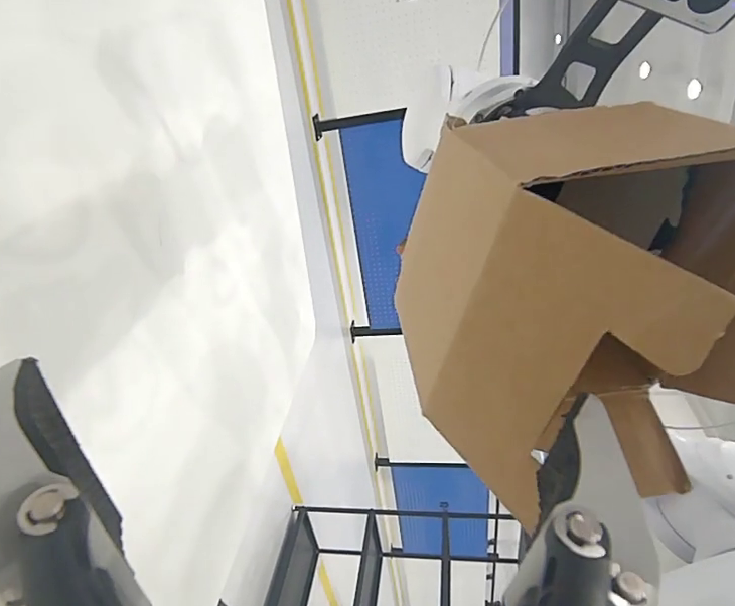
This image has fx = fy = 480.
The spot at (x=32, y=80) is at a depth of 0.2 m.
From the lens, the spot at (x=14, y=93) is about 0.2 m away.
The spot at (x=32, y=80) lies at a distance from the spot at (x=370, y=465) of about 3.9 m.
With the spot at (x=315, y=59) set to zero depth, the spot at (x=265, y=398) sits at -2.3 m.
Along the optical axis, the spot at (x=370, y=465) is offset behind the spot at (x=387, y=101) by 0.9 m.
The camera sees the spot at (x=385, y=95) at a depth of 2.9 m.
